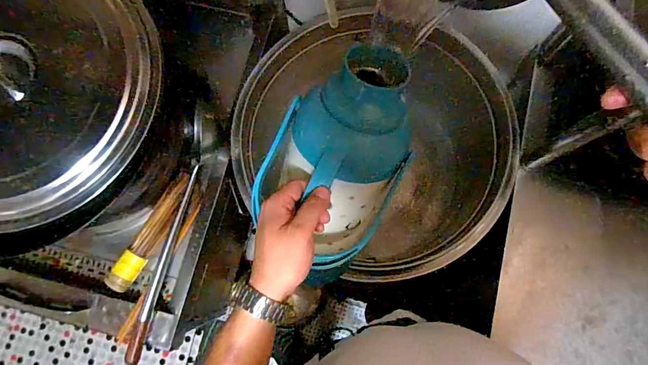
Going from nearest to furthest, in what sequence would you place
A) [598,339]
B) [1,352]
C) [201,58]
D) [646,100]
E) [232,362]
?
1. [646,100]
2. [232,362]
3. [598,339]
4. [201,58]
5. [1,352]

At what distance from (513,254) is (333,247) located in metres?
0.428

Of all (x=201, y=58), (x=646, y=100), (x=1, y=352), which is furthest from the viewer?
(x=1, y=352)

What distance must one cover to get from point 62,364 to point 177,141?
4.498ft

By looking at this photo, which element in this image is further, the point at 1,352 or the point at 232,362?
the point at 1,352

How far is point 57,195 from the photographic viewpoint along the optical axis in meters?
0.664

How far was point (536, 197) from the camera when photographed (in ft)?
2.571

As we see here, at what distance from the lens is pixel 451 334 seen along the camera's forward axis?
43.4 cm

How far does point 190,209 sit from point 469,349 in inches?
24.10

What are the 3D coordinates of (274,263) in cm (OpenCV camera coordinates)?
(-4.9, 8.1, 38.8)

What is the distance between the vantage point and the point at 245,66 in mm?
937

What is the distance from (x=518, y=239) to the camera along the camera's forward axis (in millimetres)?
785

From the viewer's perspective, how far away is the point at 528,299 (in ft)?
2.501

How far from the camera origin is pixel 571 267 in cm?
76.6

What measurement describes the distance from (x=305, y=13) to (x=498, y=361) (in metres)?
0.838

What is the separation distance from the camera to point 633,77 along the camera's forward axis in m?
0.283

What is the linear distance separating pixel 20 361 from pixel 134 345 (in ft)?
4.543

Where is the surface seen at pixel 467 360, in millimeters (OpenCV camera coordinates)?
(135, 167, 365)

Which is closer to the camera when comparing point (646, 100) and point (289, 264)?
point (646, 100)

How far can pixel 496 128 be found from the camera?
0.751 m

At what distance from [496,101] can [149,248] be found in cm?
75.4

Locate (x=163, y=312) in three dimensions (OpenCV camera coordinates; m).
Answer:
(-0.319, 0.258, 0.777)

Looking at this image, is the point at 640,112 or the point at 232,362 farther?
the point at 232,362
